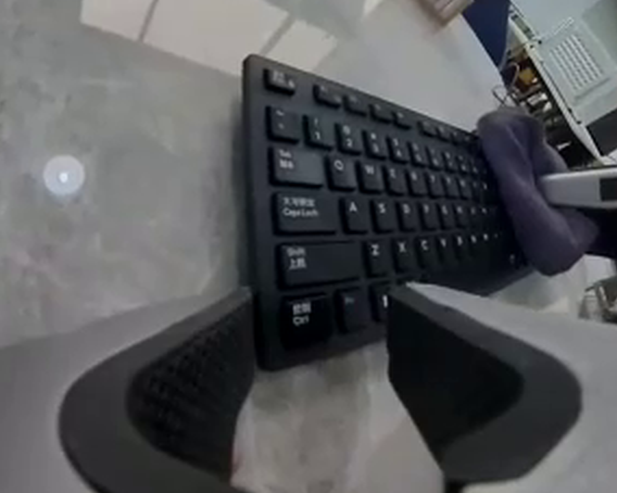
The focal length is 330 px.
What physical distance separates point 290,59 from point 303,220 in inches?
4.37

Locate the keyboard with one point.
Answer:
[368, 194]

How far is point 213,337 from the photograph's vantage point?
0.101 meters

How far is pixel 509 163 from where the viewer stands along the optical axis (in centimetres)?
23.3

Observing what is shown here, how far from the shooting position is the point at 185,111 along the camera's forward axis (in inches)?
4.92

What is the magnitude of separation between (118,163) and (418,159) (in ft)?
0.497

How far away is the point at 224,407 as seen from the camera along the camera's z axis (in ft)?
0.367

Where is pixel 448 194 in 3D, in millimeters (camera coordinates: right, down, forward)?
(86, -29, 192)

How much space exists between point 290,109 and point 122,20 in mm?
90

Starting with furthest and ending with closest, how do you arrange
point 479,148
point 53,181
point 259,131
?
point 479,148 > point 259,131 > point 53,181

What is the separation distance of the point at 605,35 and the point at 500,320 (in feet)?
20.489

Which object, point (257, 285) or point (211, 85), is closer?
point (257, 285)

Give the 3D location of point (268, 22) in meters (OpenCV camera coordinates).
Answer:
(-0.027, -0.136, 0.169)

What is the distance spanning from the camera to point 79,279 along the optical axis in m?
0.093

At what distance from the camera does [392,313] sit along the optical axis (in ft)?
0.386

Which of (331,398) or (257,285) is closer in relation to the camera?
(257,285)

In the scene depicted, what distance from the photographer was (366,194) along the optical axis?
14.9 cm

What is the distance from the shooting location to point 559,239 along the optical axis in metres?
0.226
